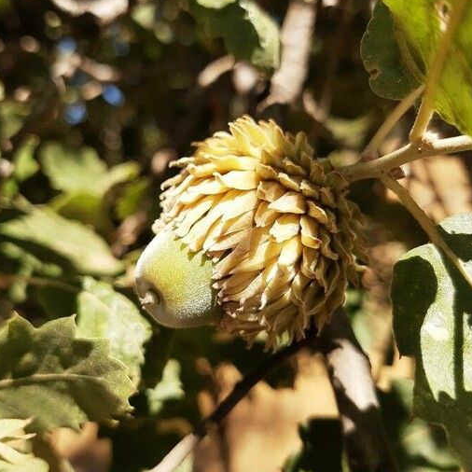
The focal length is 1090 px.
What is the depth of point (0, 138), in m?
0.30
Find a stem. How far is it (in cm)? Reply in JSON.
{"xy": [170, 459], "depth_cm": 21.7}
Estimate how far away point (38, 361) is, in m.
0.22
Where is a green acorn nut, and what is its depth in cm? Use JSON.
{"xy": [176, 284], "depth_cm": 22.0}
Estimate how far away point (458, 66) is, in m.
0.18
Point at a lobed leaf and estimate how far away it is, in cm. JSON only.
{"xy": [113, 323], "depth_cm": 26.5}
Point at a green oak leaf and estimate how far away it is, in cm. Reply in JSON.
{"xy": [62, 240], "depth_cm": 31.0}
